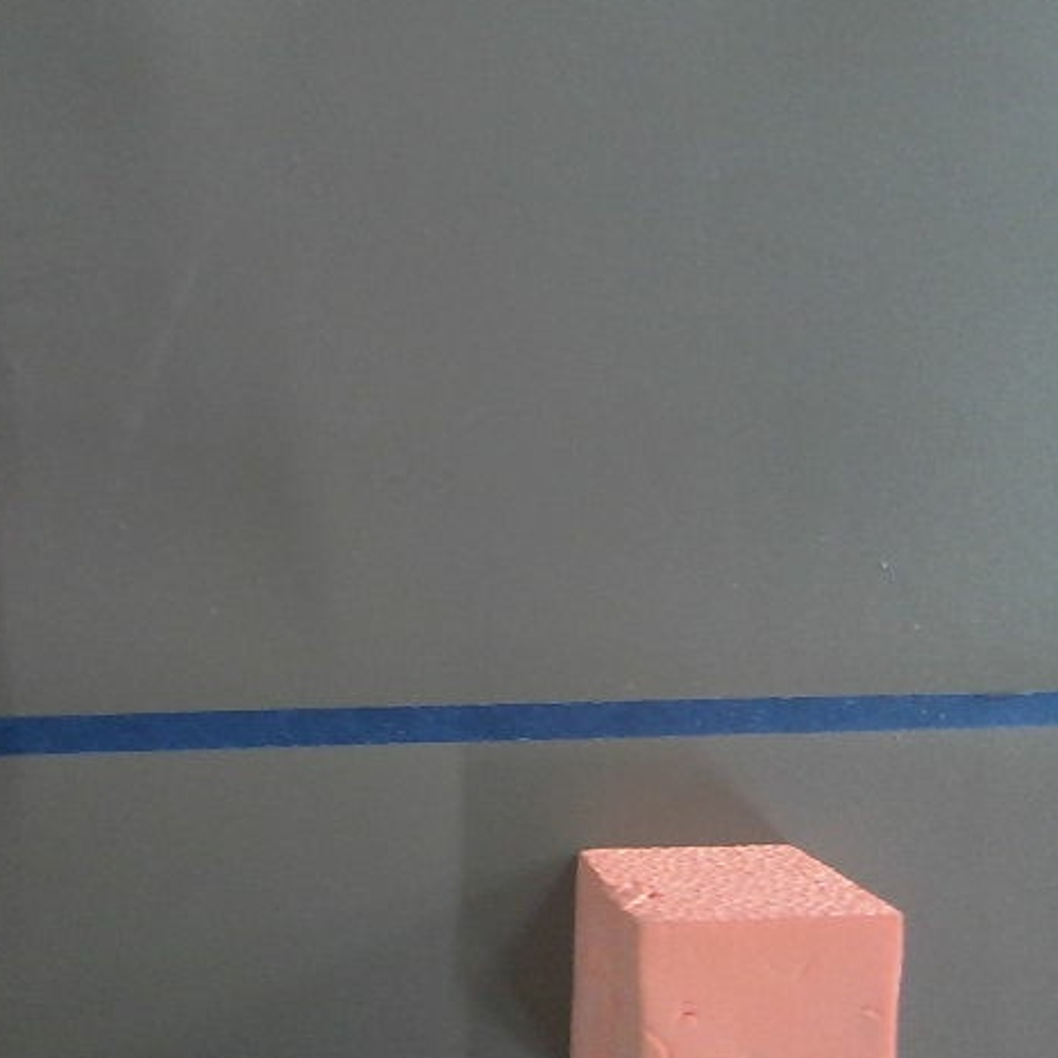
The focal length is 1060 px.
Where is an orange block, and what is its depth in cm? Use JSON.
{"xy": [741, 963], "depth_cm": 21.8}
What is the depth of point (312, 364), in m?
0.276
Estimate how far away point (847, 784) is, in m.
0.287
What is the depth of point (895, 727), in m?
0.290
